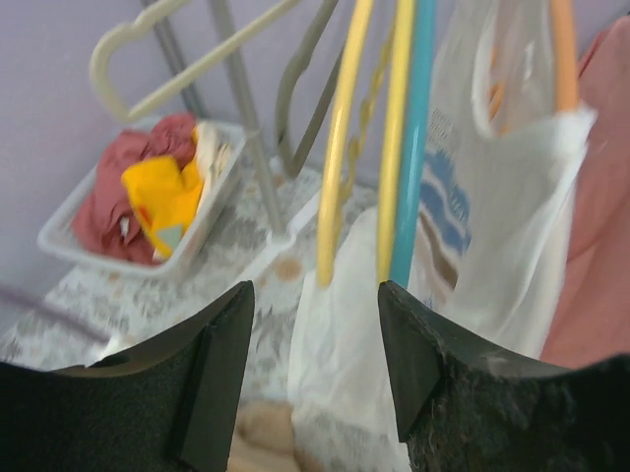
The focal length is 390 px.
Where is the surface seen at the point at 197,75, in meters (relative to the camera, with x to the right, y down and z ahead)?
(-0.114, -0.155, 0.360)

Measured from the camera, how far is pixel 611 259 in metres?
0.334

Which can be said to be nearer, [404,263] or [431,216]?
[404,263]

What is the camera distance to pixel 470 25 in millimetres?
363

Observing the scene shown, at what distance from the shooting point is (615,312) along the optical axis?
308mm

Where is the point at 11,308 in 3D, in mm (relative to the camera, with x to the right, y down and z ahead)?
(-549, 121, 680)

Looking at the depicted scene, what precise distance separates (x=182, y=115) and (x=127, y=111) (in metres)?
0.460

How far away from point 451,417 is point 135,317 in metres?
0.675

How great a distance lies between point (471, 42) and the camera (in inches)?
14.29

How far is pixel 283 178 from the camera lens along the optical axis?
2.654 ft

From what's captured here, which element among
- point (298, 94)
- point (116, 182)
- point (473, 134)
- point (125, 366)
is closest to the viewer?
point (125, 366)

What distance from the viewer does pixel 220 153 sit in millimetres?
708

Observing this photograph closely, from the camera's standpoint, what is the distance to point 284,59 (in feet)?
2.224

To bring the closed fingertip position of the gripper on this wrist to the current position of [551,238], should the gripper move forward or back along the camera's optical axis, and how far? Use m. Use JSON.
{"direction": "forward", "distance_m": 0.042}

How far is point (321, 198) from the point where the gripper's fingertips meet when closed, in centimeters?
10.1

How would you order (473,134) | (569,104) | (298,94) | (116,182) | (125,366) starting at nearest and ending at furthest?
(125,366) → (569,104) → (473,134) → (116,182) → (298,94)

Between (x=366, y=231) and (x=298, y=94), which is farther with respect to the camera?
(x=298, y=94)

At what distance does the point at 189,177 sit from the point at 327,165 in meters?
0.513

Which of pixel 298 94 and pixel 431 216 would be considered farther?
pixel 298 94

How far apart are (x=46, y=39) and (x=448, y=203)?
2.165ft

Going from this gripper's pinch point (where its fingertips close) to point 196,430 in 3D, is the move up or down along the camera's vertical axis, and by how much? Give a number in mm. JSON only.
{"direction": "down", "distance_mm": 22}

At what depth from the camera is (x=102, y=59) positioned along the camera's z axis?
27.1 centimetres

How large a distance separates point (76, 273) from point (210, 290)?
0.887ft

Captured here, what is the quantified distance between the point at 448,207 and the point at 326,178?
25.6 centimetres

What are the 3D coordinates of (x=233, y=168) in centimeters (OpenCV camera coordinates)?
(-15.7, -13.3, 71.3)

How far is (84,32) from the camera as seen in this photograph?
25.39 inches

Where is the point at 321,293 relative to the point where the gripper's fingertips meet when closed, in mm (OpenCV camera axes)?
(5, 69, 490)
